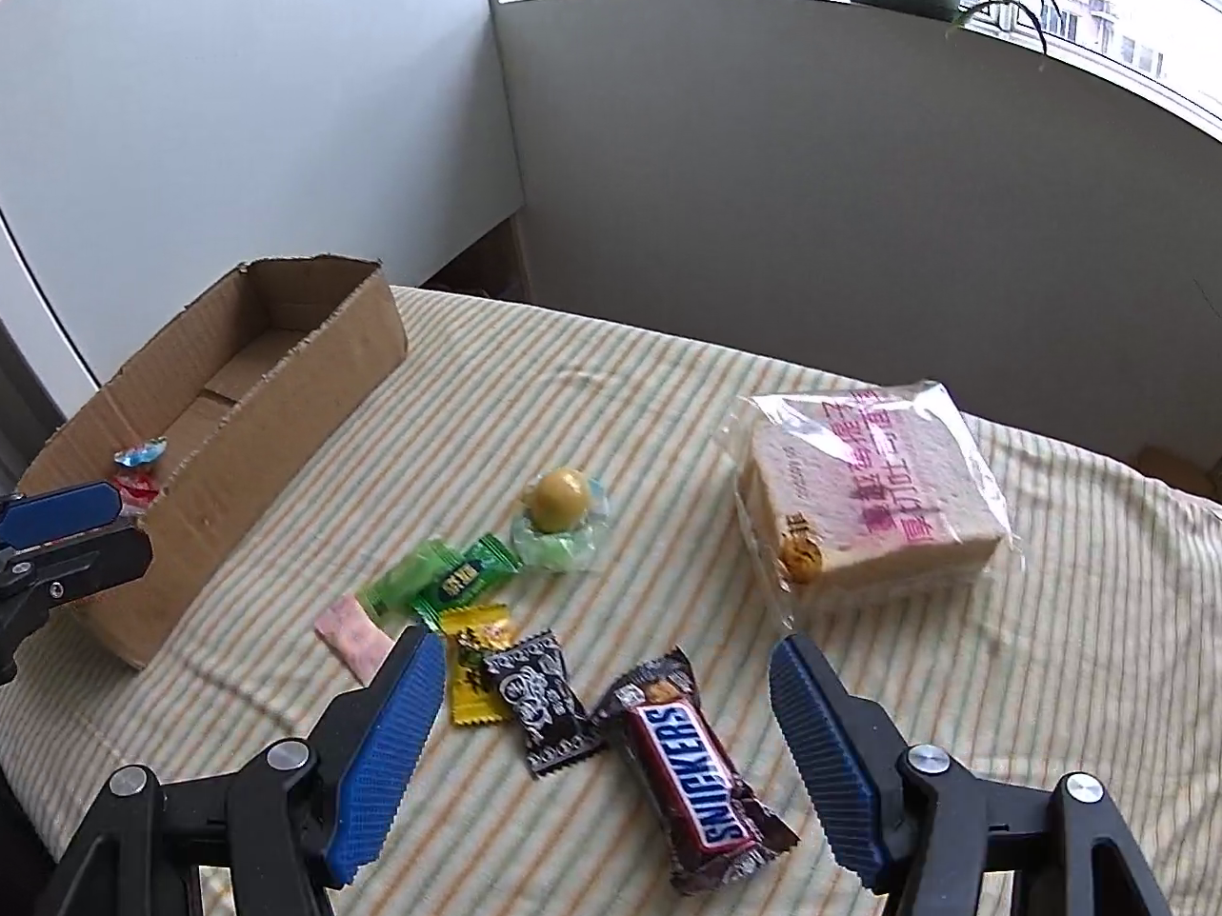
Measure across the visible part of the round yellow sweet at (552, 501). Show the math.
Real span ≈ 2.8 cm
Edge pixels: (525, 507), (590, 494)
Span in pixels = √((590 - 525)² + (507 - 494)²) = 66 px
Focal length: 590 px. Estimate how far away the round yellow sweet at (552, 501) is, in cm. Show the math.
Depth = focal length × real span / span in pixels = 590 × 2.8 / 66 = 25.0 cm
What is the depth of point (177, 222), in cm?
36.3
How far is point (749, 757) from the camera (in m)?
0.186
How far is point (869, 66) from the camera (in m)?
0.448
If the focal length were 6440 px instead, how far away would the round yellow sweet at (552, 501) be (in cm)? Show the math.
Depth = focal length × real span / span in pixels = 6440 × 2.8 / 66 = 273.2 cm
